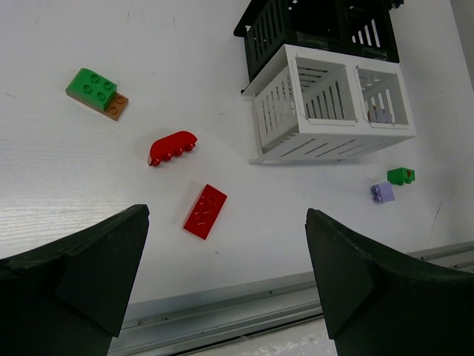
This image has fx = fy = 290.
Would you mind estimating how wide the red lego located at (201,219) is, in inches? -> 1.3 inches.
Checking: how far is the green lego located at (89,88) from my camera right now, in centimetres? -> 32.9 centimetres.
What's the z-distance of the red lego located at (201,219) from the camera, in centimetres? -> 35.7 centimetres.
